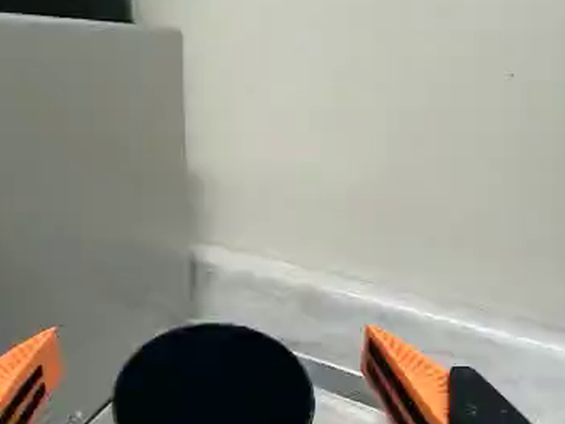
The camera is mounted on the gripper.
the spot at pixel (213,215) rearward offset from the spot at pixel (482,79) (mm) = 105
the spot at pixel (223,114) z-depth (mm) = 393
straight-line distance the spot at pixel (50,316) to the spot at pixel (480,85) (mm) = 350
deeper object, the spot at pixel (480,85) vs the spot at pixel (231,197) = spot at pixel (231,197)
